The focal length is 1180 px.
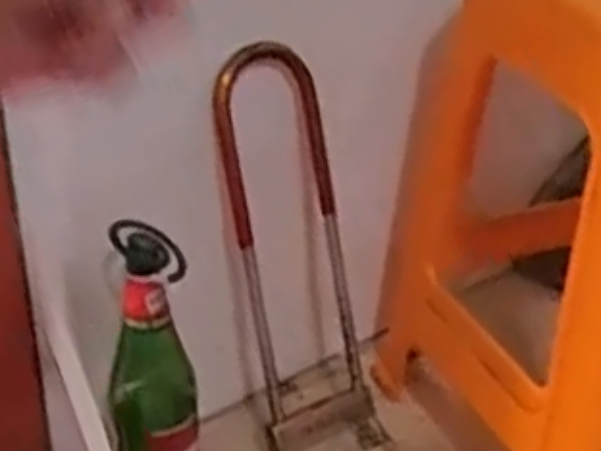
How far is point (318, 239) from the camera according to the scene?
122.8cm

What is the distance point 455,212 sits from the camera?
1105 millimetres

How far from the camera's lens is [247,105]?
1.067 metres

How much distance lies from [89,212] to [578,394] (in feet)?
1.355

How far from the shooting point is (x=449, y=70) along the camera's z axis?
1.084 m

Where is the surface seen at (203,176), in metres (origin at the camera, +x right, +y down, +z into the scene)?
(-0.077, -0.039, 0.955)

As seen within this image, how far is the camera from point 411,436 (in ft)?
3.467

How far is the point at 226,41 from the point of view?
2.936 feet

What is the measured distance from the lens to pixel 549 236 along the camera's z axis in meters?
1.228

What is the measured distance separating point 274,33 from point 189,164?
125 millimetres

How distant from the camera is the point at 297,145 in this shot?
3.801 ft

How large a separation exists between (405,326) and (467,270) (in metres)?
0.113

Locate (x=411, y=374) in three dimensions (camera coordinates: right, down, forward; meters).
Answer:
(0.109, 0.147, 1.151)

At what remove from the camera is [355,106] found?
3.799 ft

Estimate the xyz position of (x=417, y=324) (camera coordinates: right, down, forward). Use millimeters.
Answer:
(111, 95, 1120)

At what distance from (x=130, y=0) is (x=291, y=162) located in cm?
73.5

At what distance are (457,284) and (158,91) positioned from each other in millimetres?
470
